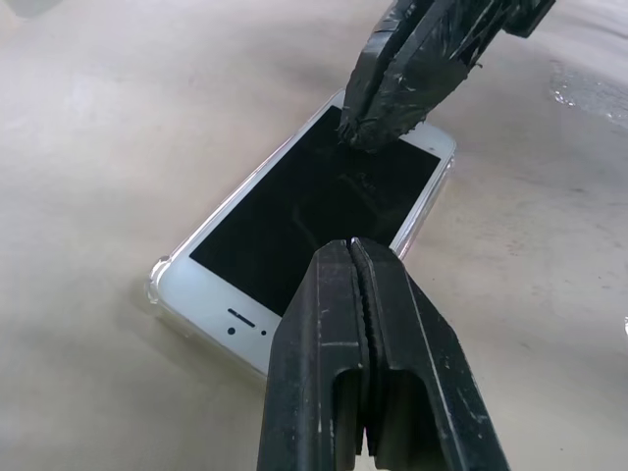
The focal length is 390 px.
**Question:** Is it the spot at pixel (205, 318) or the spot at pixel (585, 92) that's closer to the camera?
**Answer:** spot at pixel (205, 318)

**Question:** Is the spot at pixel (418, 78) or is the spot at pixel (66, 379) the farther one from the camera?
**Answer:** spot at pixel (418, 78)

**Question:** Camera distance of the spot at pixel (283, 321)? I need it in centimetres. A rough figure will do.
**Answer:** 7

**Question:** 6.4 centimetres: is the spot at pixel (111, 175) farther than that from the camera?
**Answer:** Yes

**Question:** In three-dimensional space, how far apart are the spot at pixel (283, 321) and the spot at pixel (111, 175)? I need it in centimetres. A rough figure will do.
**Answer:** 10

**Question:** What depth would a depth sensor at the camera report for the spot at pixel (572, 301)? I need it in centimetres. A rough figure will do.
**Answer:** 13

**Question:** How far is it from the spot at pixel (418, 78) over to the spot at pixel (572, 301)? I need it in centimetres. A rough figure will do.
**Answer:** 9

